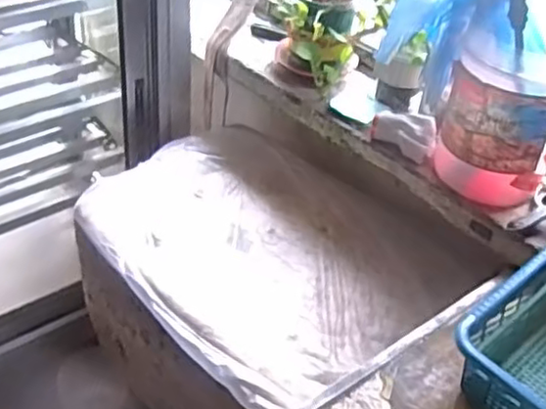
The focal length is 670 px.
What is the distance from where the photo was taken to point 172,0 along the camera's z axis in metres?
1.084

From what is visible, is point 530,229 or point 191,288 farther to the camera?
point 191,288

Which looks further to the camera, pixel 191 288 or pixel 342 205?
pixel 342 205

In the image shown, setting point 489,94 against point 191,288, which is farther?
point 191,288

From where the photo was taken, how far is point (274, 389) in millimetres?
836

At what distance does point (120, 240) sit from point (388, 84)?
47.6 centimetres

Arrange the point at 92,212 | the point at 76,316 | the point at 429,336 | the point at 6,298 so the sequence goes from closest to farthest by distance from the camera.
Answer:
the point at 429,336 < the point at 92,212 < the point at 76,316 < the point at 6,298

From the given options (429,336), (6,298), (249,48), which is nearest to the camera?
(429,336)

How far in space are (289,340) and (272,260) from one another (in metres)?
0.143

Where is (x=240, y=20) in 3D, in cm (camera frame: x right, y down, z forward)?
(-5.8, -32.6, 115.8)

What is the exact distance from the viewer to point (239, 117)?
4.104 ft

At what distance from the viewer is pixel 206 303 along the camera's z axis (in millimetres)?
932

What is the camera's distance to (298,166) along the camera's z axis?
114.5 cm

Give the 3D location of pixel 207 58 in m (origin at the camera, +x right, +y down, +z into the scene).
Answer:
(-0.118, -0.266, 1.191)

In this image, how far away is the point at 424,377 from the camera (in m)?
0.740

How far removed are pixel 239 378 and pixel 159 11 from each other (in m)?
0.607

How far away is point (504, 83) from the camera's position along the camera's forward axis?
794 mm

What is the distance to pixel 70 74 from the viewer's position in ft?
5.027

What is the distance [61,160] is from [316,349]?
932mm

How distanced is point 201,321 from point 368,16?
22.07 inches

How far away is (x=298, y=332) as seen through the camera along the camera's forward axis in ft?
2.978

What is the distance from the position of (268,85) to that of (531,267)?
1.683ft

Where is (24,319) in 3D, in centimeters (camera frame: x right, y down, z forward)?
(-51.1, 23.6, 137.2)
